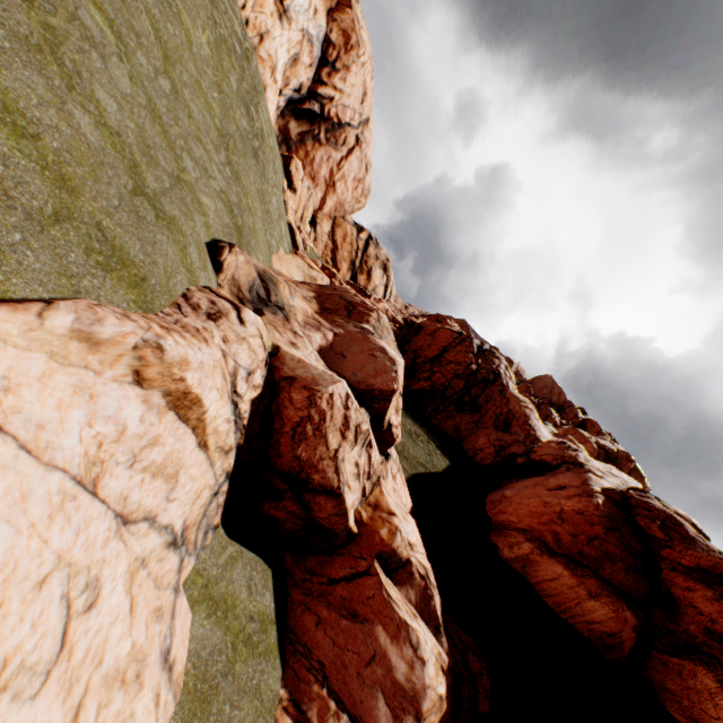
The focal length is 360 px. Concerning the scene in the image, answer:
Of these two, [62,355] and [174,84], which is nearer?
[62,355]

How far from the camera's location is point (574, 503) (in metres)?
20.7

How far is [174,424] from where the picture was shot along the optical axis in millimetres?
7668

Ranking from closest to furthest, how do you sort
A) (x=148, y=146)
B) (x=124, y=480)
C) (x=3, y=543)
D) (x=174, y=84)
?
(x=3, y=543), (x=124, y=480), (x=148, y=146), (x=174, y=84)

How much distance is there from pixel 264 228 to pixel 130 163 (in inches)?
496

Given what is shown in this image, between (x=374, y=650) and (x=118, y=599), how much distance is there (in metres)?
7.80

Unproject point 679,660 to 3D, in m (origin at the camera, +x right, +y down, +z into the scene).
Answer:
(14.10, 13.25, 16.03)

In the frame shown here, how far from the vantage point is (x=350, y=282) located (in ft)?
148

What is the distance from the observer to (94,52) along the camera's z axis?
9.60 meters

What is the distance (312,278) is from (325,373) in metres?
17.0

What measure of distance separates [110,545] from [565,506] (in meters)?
22.4

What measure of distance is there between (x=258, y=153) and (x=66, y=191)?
18.0m

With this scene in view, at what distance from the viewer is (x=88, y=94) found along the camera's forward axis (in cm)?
888

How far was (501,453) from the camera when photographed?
31.8m

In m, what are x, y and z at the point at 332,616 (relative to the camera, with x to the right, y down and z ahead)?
(-0.87, 7.69, 10.91)

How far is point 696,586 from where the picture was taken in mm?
17562

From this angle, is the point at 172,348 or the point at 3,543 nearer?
the point at 3,543

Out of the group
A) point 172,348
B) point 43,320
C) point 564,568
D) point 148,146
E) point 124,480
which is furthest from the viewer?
point 564,568

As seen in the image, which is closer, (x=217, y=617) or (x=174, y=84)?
(x=217, y=617)

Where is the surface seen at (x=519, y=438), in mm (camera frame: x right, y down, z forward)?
(14331, 7037, 32875)

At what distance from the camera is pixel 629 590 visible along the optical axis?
18.6 meters

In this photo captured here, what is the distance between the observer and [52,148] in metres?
7.21

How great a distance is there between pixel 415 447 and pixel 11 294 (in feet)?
78.8
